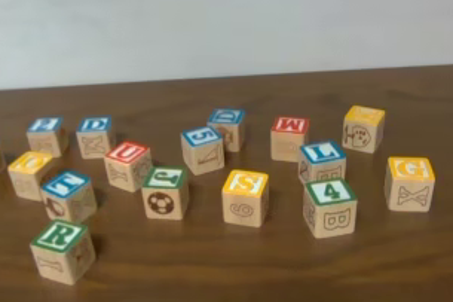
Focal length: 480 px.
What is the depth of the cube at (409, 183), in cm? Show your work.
Physical span ≈ 4.0 cm
Opposite edges: (408, 209), (411, 157)
Span in the image = √((411 − 408)² + (209 − 157)²) = 52 px
Depth = focal length × physical span ÷ span in the image = 480 × 4.0 ÷ 52 = 36.9 cm
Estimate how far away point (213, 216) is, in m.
0.381
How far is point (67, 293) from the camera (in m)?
0.325
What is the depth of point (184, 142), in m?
0.428
